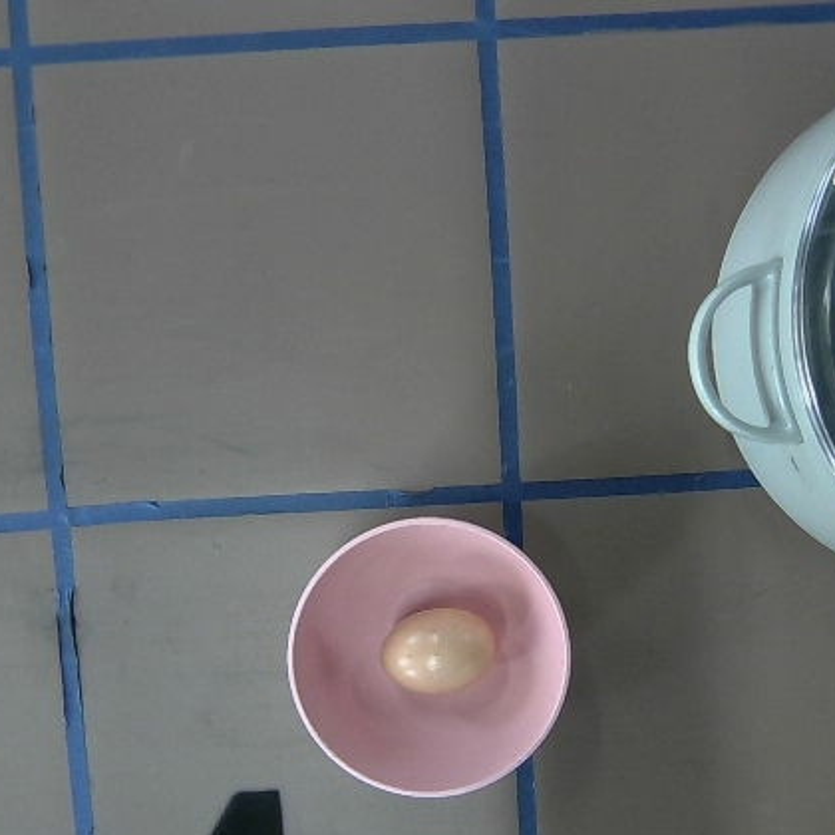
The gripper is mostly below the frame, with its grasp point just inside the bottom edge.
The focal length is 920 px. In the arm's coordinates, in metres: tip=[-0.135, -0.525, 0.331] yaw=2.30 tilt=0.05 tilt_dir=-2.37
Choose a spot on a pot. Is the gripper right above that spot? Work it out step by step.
Pot: pixel (770, 460)
Going straight down, the gripper lands at: (514, 568)
Error right in the image ≈ 0.113 m
Error up in the image ≈ 0.052 m
Image right, in the arm's axes = (cos(yaw), sin(yaw)) = (cos(2.30), sin(2.30)) = (-0.666, 0.746)
Image up, in the arm's axes = (-sin(yaw), cos(yaw)) = (-0.746, -0.666)
Move = error right × image right + error up × image up = 0.113 × (-0.666, 0.746) + 0.052 × (-0.746, -0.666) = (-0.114, 0.050) m
Target = tip + move = (-0.135, -0.525) + (-0.114, 0.050) = (-0.249, -0.475) m
Length of the move = √((-0.114)² + 0.050²) = 0.124 m
Lined up (within 0.02 m)? 0.124 ≥ 0.02, so no
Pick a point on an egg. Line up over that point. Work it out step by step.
Egg: pixel (442, 653)
Going straight down, the gripper lands at: (514, 568)
Error right in the image ≈ -0.037 m
Error up in the image ≈ -0.047 m
Image right, in the arm's axes = (cos(yaw), sin(yaw)) = (cos(2.30), sin(2.30)) = (-0.666, 0.746)
Image up, in the arm's axes = (-sin(yaw), cos(yaw)) = (-0.746, -0.666)
Move = error right × image right + error up × image up = -0.037 × (-0.666, 0.746) + (-0.047) × (-0.746, -0.666) = (0.060, 0.004) m
Target = tip + move = (-0.135, -0.525) + (0.060, 0.004) = (-0.075, -0.521) m
Length of the move = √(0.060² + 0.004²) = 0.060 m
Already lined up (within 0.02 m)? 0.060 ≥ 0.02, so no
